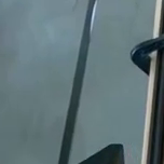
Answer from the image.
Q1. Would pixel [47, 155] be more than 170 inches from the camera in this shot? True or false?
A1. False.

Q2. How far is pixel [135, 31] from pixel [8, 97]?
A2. 1032 millimetres.

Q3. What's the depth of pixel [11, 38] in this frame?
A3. 2803 millimetres.

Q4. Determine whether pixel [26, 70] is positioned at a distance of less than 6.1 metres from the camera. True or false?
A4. True.

